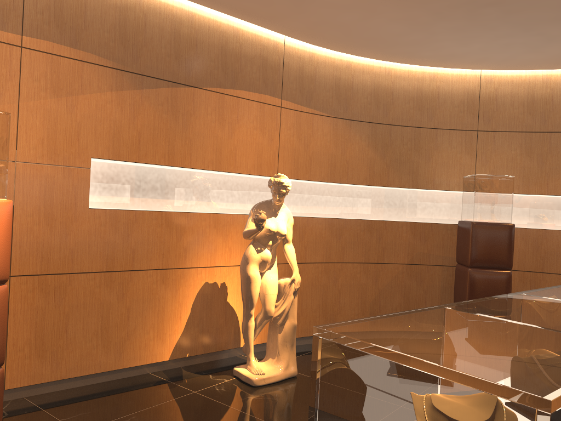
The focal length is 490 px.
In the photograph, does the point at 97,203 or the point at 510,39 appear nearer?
the point at 97,203

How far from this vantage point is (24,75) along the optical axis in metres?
3.54

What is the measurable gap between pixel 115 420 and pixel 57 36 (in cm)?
284

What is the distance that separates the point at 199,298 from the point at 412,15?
3.23m

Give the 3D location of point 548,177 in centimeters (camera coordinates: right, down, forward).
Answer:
(317, -39, 575)

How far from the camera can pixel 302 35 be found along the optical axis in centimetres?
499

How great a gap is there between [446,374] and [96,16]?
386 centimetres

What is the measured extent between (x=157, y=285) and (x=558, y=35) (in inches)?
173

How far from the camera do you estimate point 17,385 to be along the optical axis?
3588 mm

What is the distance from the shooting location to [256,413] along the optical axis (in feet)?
11.8

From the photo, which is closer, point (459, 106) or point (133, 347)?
point (133, 347)

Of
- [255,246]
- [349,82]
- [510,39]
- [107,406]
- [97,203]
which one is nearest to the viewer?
[107,406]

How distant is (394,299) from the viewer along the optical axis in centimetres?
588

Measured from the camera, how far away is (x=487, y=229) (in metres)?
5.07

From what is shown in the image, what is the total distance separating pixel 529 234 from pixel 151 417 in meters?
4.70

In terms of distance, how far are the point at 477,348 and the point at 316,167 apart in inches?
172

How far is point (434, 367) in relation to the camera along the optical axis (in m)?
1.03

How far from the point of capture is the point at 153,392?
153 inches

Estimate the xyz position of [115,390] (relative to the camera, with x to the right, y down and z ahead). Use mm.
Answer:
(-1325, 1444, 3911)

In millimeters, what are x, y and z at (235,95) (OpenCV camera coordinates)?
(-442, -1122, 4751)

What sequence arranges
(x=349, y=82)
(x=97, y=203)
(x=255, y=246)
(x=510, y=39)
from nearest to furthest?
(x=97, y=203) → (x=255, y=246) → (x=510, y=39) → (x=349, y=82)

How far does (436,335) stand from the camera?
1.28 m
